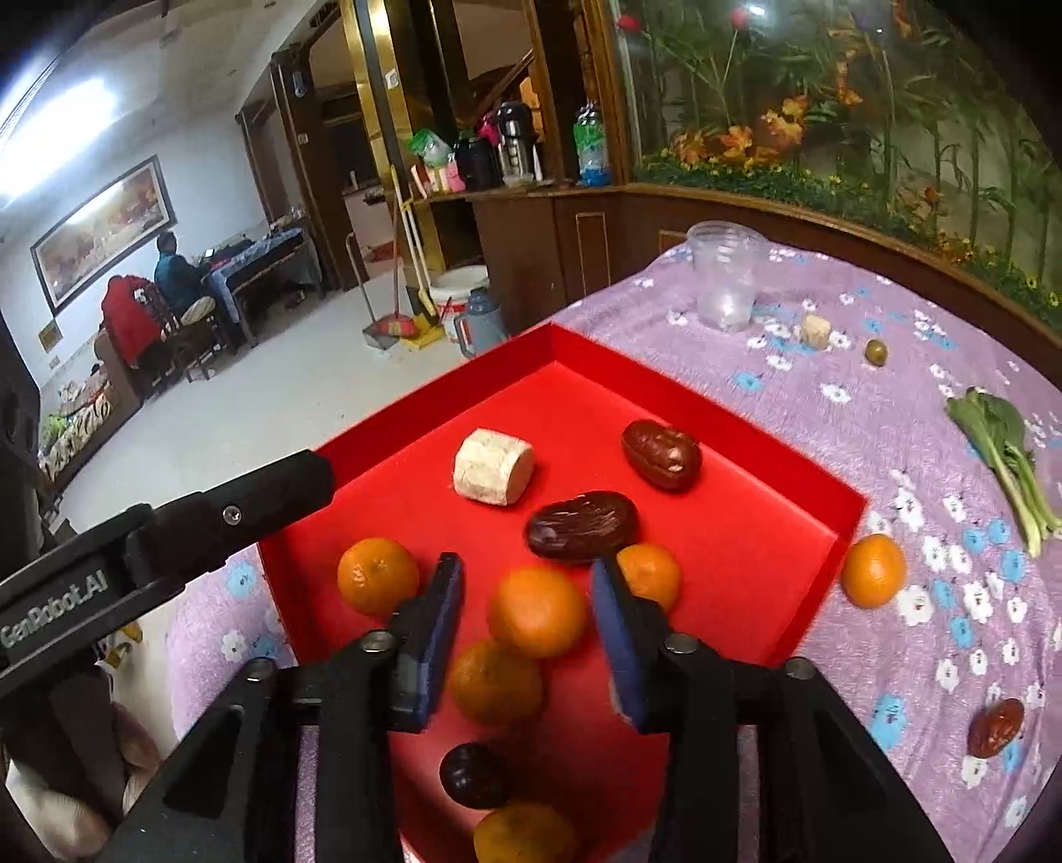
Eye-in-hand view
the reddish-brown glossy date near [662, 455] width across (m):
0.031
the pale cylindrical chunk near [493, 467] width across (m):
0.040
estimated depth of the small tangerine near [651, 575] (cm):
14.7
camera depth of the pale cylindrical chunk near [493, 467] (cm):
19.3
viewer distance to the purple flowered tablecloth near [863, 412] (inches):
8.8
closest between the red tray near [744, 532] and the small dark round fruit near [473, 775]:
small dark round fruit
